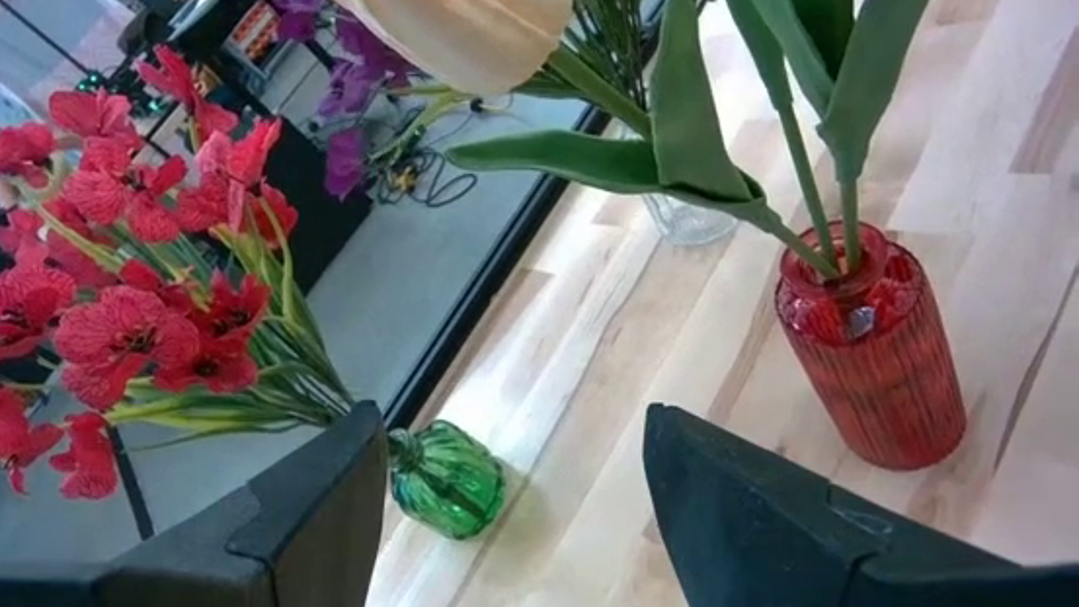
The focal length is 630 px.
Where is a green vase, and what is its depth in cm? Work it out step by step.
Position in the image: (445, 479)
Edge pixels: (413, 519), (468, 436)
Size in the image = √((468 − 413)² + (519 − 436)²) = 100 px
Actual size ≈ 6.5 cm
Distance = focal length × actual size ÷ size in the image = 630 × 6.5 ÷ 100 = 41.0 cm
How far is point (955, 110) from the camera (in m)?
0.382
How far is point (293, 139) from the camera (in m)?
2.631
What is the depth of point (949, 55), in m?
0.407
